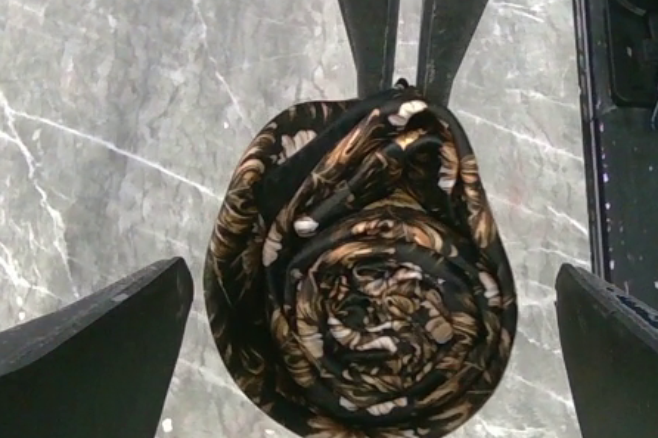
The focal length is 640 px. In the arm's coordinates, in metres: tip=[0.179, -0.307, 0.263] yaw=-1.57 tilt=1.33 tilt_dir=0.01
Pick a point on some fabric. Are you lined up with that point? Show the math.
Fabric: pixel (360, 286)
Spot straight below the gripper: (370, 277)
Offset right in the image ≈ -0.002 m
Offset up in the image ≈ -0.004 m
Image right, in the arm's axes = (cos(yaw), sin(yaw)) = (cos(-1.57), sin(-1.57)) = (0.001, -1.000)
Image up, in the arm's axes = (-sin(yaw), cos(yaw)) = (1.000, 0.001)
Move = offset right × image right + offset up × image up = -0.002 × (0.001, -1.000) + (-0.004) × (1.000, 0.001) = (-0.004, 0.002) m
New position = tip + move = (0.179, -0.307) + (-0.004, 0.002) = (0.175, -0.305) m
Distance to move = √((-0.004)² + 0.002²) = 0.004 m
Lined up (within 0.02 m)? 0.004 < 0.02, so yes
